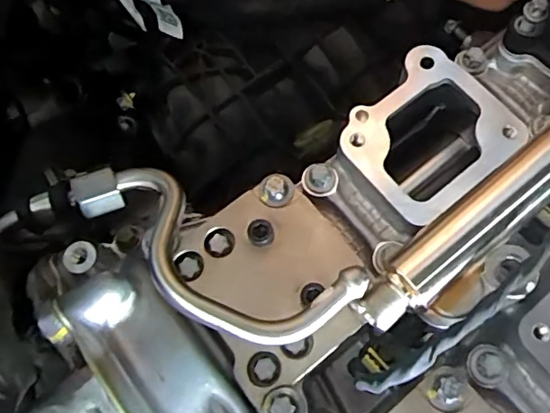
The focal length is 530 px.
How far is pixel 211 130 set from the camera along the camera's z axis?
32.1cm

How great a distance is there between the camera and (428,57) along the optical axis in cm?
22.7

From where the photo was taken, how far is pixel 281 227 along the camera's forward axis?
0.679 ft

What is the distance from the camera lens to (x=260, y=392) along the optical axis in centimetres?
19.0

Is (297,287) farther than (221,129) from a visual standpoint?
No

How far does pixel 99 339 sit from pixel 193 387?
0.034 m

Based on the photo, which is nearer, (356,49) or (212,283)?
(212,283)

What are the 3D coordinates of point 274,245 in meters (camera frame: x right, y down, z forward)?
(0.000, 0.015, 0.205)

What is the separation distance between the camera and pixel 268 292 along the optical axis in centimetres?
19.9

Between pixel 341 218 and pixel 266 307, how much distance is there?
0.165 ft

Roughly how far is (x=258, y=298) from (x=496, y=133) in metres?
0.116

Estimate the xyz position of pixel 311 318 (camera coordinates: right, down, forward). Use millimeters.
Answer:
(11, 35, 167)

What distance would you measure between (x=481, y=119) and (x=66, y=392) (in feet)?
0.596

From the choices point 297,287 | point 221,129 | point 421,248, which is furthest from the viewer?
point 221,129

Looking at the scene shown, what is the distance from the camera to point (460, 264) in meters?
0.170

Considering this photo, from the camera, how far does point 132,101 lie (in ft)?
1.191

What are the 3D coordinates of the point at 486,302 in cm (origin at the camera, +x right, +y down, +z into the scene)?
(6.6, 3.0, 16.4)

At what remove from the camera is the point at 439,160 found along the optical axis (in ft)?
0.820

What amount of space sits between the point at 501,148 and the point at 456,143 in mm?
40

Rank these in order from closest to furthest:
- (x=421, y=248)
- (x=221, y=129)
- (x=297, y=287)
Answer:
(x=421, y=248) → (x=297, y=287) → (x=221, y=129)

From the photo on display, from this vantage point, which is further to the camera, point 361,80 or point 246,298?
point 361,80

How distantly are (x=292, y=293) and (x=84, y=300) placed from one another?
0.071 m

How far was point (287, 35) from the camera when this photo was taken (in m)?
0.336
